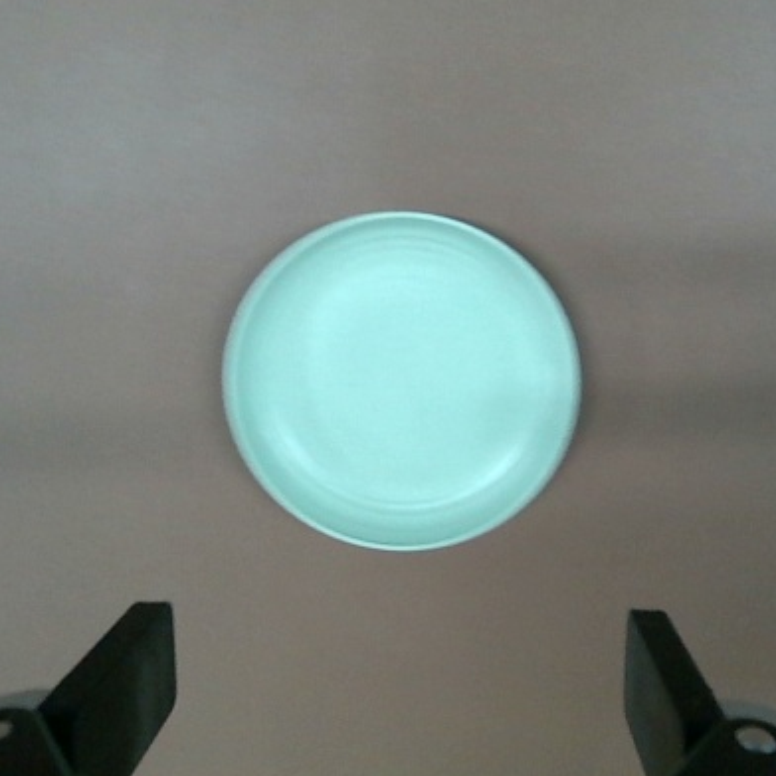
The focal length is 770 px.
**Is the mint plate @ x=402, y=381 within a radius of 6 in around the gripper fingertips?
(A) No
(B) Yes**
(A)

